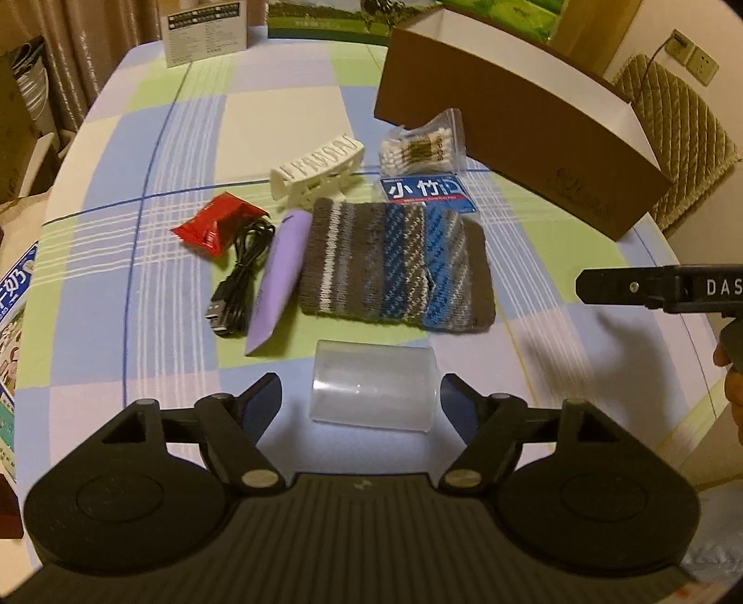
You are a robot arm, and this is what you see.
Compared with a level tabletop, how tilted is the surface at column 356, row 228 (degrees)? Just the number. 37
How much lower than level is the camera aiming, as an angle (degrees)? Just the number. 61
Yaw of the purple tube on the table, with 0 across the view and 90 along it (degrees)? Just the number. 83
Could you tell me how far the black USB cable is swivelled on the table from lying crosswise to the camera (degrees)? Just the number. 84
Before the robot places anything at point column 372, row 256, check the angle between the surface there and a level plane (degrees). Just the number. 14
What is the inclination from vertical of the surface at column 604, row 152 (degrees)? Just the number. 2
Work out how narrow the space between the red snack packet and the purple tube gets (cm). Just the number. 2
